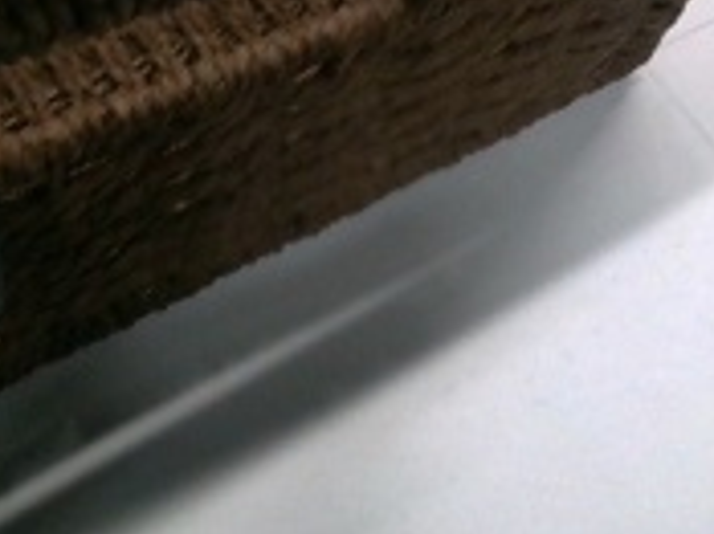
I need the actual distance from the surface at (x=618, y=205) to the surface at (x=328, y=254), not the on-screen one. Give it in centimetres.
My estimate is 7.3 centimetres.

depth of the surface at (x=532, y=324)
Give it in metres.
I'd estimate 0.196 metres.

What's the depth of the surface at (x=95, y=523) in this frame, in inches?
6.4 inches or so.

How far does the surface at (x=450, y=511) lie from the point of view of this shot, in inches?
Roughly 6.9 inches.

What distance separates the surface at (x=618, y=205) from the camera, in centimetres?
Maybe 21.3 centimetres.

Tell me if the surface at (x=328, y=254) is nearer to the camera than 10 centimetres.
no

